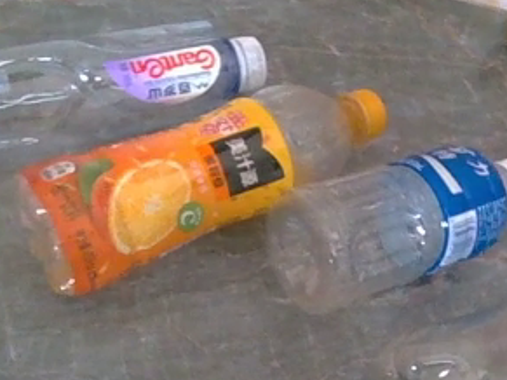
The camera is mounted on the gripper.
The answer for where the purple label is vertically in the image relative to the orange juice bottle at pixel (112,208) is up.
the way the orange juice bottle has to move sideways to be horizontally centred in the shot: right.
